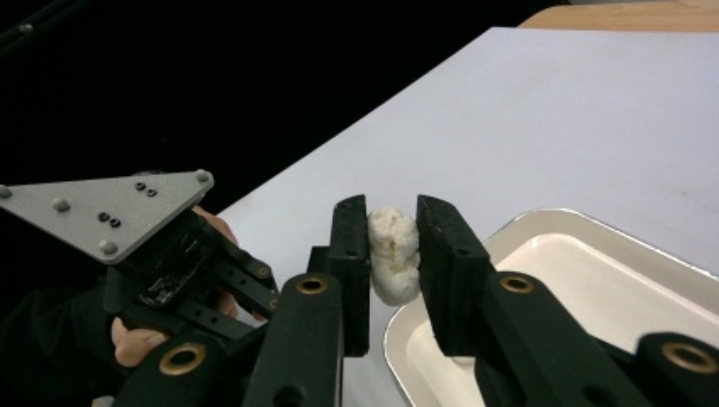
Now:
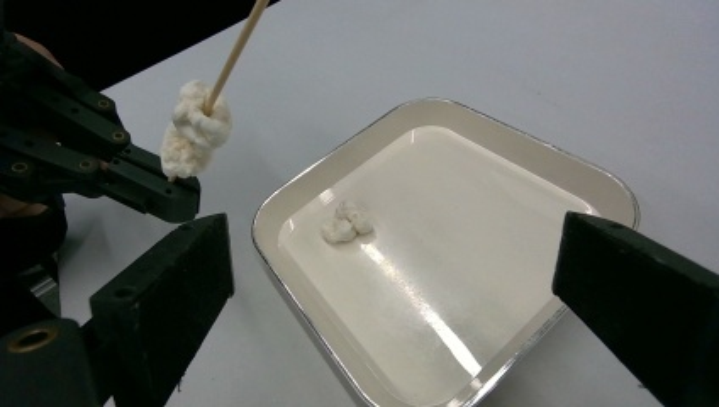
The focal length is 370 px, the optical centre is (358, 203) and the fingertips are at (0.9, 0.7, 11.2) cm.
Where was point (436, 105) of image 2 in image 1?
[560, 215]
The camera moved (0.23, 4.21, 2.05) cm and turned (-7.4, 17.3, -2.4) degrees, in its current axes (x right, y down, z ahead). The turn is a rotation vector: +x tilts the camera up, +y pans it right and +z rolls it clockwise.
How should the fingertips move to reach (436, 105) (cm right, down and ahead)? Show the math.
Same point in image 1: (560, 215)
Lens distortion: small
With the camera's turn undone = (560, 215) rotated by (7.4, -17.3, 2.4) degrees = (433, 173)
Parallax in y = 173 - 105 = 68 px
Pixels from centre = 173 - 203 = -30 px
Depth = (focal length × move down - pixels from centre × move ahead) / parallax = (370 × 4.21 - (-30) × 2.05) / 68 = (1557.7 - (-61.5)) / 68 = 1619.2 / 68 = 23.8 cm
Right of the camera = (x - centre x) × depth / focal length = (436 - 358) × 23.8 / 370 = 5.0 cm
Down from the camera = (y - centre y) × depth / focal length = (105 - 203) × 23.8 / 370 = -6.3 cm
From the fingertips = (right, down, depth) - fingertips = (5.0, -6.3, 23.8) - (0.9, 0.7, 11.2) = (4.1, -7.0, 12.6) cm
Between the fingers? no
